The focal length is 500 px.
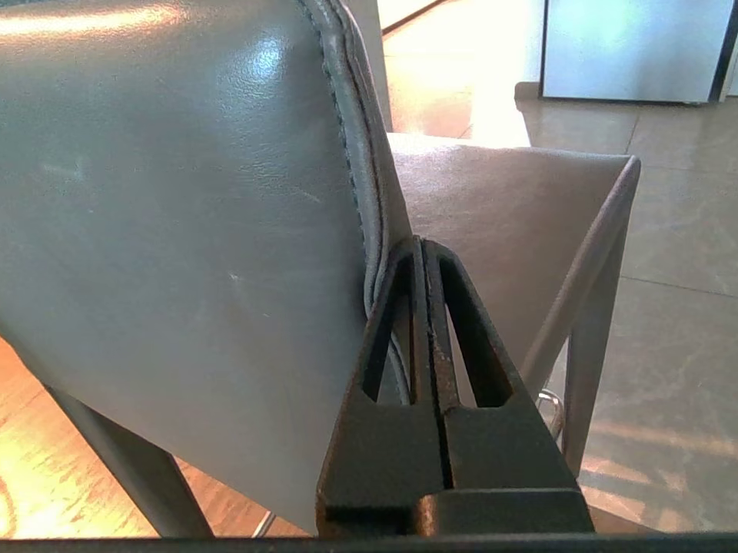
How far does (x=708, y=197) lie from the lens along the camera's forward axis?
1.299 meters

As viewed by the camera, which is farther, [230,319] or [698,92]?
[698,92]

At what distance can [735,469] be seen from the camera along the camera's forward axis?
0.749 metres

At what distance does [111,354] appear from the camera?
22.6 centimetres

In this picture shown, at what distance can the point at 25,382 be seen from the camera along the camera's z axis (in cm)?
114.4

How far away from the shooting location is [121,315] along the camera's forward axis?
0.199 metres

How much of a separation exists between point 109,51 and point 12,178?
0.084m

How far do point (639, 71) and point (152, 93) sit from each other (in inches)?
85.67

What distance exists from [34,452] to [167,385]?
39.25 inches

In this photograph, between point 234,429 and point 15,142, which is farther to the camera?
point 234,429

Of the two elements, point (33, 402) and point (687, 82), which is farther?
point (687, 82)

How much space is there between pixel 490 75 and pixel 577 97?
1.542 feet

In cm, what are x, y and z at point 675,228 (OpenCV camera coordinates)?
(77.2, -12.1, 122.2)

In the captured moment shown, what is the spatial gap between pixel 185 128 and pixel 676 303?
1149 mm

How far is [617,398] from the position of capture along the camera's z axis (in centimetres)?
87.5

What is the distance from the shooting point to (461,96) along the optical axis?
210.3 cm

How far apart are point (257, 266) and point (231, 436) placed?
0.105m

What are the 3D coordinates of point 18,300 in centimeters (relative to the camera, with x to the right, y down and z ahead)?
(-17.2, 1.2, 24.6)

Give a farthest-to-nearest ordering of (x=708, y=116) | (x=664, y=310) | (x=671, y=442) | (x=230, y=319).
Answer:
(x=708, y=116) > (x=664, y=310) > (x=671, y=442) > (x=230, y=319)

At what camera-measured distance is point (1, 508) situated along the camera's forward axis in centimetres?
89.4

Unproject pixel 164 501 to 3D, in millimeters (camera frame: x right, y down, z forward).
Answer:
(-191, 210, 464)

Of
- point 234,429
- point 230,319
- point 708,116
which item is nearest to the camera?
point 230,319

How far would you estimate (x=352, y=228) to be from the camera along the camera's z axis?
0.126m
